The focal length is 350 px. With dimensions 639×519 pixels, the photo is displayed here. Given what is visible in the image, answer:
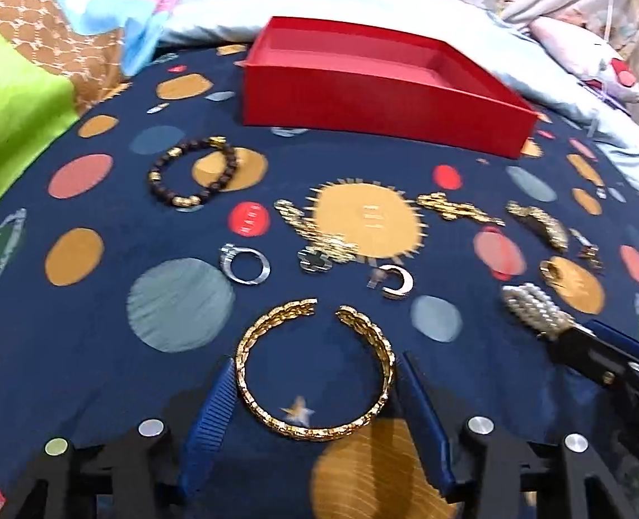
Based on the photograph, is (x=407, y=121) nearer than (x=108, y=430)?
No

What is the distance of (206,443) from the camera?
0.07 m

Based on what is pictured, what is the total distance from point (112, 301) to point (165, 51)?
417 mm

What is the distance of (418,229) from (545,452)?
143 millimetres

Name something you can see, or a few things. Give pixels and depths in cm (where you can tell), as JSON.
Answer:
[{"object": "dark bead bracelet", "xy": [193, 172]}, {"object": "gold cuff bangle", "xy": [313, 377]}, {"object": "navy planet-print cloth", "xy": [89, 332], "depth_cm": 12.2}, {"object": "empty red box", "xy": [386, 85], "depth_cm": 21.8}, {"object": "silver ring", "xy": [246, 265]}]

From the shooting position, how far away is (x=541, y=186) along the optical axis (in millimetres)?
248

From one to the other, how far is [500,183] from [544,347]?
5.42 inches

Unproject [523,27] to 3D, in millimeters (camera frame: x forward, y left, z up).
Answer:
(892, -760, 866)

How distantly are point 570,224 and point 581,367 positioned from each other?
152 mm

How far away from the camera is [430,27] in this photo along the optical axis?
55.1 cm

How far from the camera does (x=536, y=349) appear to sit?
14.5 centimetres

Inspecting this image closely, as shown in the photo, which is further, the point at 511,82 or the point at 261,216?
the point at 511,82

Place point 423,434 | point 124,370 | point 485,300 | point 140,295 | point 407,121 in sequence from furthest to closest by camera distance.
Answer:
point 407,121 > point 485,300 > point 140,295 > point 124,370 > point 423,434

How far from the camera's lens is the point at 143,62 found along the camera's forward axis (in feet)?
1.14

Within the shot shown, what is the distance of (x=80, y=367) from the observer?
0.11m

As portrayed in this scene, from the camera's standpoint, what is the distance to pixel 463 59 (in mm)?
344

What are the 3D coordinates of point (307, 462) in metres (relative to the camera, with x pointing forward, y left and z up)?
(0.104, 0.004, -0.069)

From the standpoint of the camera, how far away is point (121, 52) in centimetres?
30.6
